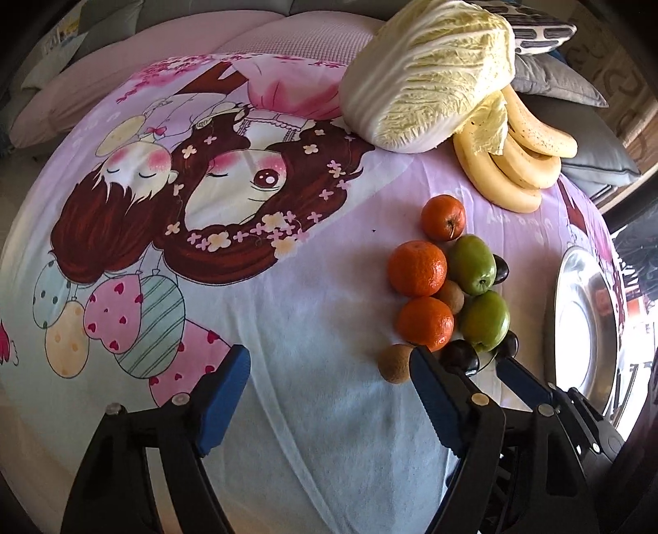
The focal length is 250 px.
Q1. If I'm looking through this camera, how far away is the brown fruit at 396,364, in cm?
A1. 13.8 centimeters.

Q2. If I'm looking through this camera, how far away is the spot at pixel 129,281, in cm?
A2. 14.6 centimeters.

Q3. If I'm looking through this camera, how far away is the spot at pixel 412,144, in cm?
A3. 19.1 centimeters.

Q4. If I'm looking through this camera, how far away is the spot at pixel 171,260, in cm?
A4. 15.7 centimeters.

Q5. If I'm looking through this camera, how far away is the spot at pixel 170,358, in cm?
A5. 13.6 centimeters.

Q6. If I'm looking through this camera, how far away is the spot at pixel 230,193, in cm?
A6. 17.8 centimeters.

